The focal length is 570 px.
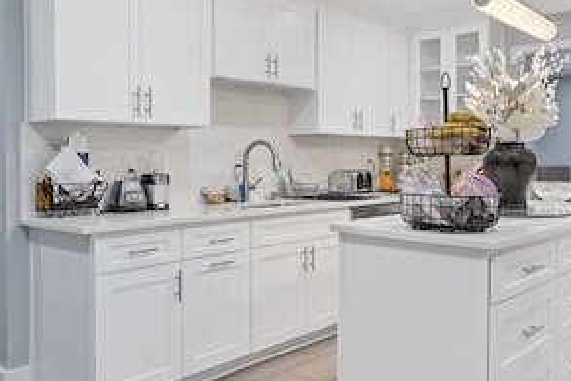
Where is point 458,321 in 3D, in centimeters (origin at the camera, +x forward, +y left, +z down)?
(192, -58, 43)

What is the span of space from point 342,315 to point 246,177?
1.94 m

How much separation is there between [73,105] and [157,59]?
1.89 ft

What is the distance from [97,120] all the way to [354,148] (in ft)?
8.76

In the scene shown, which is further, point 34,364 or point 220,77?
point 220,77

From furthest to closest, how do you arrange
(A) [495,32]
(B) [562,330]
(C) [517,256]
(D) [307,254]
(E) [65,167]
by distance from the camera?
(A) [495,32] > (D) [307,254] > (E) [65,167] > (B) [562,330] > (C) [517,256]

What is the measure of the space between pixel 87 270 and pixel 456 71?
3.71 m

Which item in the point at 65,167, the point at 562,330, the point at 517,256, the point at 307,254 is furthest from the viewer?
the point at 307,254

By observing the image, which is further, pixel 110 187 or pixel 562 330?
pixel 110 187

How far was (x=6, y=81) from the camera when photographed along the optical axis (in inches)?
115

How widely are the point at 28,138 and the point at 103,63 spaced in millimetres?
538

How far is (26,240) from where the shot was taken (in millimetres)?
2995

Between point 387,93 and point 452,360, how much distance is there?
3410 millimetres

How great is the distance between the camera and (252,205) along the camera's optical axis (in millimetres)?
3873

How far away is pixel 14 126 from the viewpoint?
9.65 feet

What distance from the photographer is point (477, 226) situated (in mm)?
1998

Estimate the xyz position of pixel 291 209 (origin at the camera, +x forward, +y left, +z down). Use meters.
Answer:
(3.44, -0.04, 0.11)

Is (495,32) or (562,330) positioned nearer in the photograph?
(562,330)

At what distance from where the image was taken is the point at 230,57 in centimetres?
364

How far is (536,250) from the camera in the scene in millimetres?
2119

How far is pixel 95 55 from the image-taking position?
2948 mm

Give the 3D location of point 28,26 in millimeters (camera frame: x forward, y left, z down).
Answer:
(2941, 1297, -836)

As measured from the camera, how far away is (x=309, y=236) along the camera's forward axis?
3.59 meters
